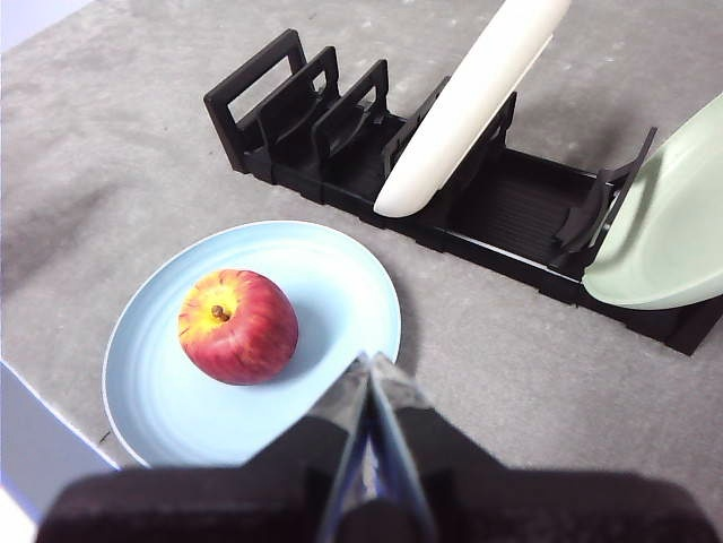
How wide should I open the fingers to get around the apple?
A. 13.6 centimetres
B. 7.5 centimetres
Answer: B
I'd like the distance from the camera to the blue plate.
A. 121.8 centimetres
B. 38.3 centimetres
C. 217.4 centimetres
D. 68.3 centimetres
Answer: B
